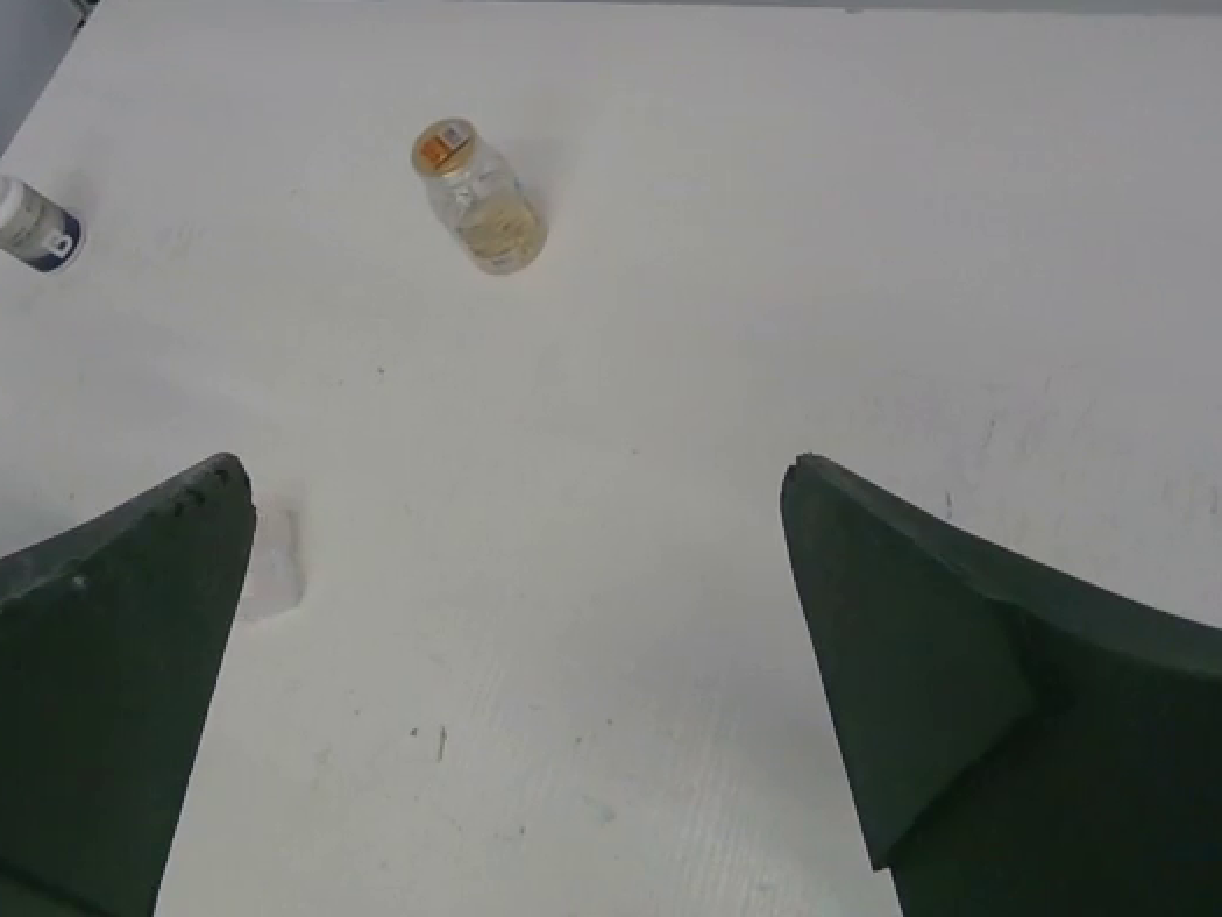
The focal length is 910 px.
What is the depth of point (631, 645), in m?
0.43
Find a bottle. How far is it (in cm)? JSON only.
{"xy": [480, 205], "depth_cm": 49.6}
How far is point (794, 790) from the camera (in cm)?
38.2
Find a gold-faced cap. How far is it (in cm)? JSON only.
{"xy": [443, 147], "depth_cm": 47.6}
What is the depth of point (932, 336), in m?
0.44
